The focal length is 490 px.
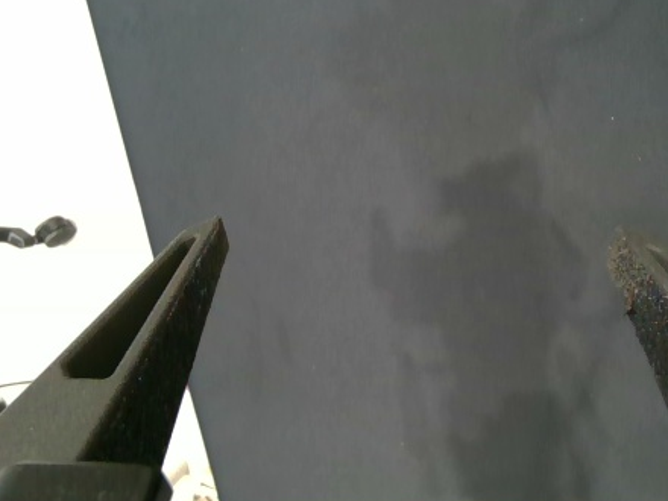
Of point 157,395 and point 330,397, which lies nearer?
point 157,395

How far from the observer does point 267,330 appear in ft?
1.199

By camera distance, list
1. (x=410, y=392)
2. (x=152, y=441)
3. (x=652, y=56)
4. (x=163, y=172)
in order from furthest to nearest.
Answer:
(x=163, y=172)
(x=410, y=392)
(x=652, y=56)
(x=152, y=441)

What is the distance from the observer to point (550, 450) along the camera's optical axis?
1.044ft

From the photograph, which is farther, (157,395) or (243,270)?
(243,270)

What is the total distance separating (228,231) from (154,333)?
276mm

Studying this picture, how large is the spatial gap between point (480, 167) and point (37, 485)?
10.97 inches

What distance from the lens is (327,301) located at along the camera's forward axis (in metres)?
0.347

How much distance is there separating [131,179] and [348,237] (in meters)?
0.169

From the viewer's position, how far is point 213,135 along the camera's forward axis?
0.347 meters

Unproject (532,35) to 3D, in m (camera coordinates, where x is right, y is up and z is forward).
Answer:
(0.115, 0.124, 0.275)

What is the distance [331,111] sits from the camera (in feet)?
1.048

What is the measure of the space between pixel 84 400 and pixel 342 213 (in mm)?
263

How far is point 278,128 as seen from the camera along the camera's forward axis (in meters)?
0.332

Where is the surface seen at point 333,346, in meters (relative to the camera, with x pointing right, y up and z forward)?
(0.000, -0.069, 0.352)

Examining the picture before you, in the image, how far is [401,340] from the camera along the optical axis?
1.103 feet

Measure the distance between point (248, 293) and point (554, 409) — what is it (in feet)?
0.741

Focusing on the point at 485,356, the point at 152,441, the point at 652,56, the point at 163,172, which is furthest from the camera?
the point at 163,172

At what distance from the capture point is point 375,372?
1.137ft

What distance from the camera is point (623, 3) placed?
0.845ft

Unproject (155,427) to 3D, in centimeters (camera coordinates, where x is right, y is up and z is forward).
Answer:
(-3.0, -3.0, 8.7)

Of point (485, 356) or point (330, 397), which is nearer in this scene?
point (485, 356)

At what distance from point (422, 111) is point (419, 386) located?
18.4 cm
